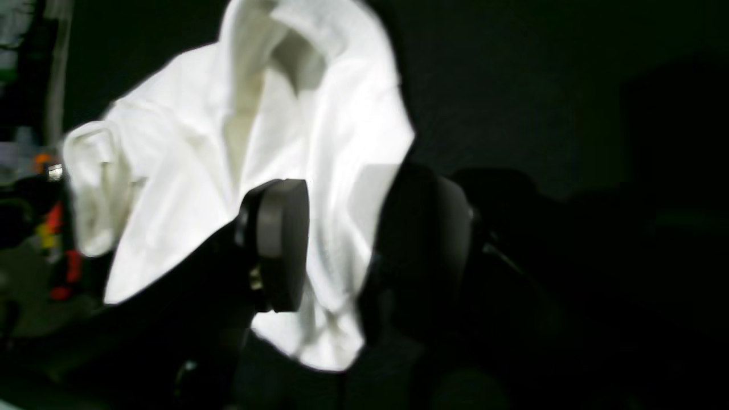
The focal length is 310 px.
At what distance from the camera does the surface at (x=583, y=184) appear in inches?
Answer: 4.4 inches
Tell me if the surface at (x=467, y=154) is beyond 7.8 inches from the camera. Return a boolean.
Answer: False
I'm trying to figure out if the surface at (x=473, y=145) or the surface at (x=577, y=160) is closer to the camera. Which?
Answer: The surface at (x=577, y=160)
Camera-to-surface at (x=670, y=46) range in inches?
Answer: 3.9 inches
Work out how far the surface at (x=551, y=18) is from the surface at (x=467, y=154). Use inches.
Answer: 2.3 inches
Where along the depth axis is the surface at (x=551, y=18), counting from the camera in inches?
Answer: 4.6 inches
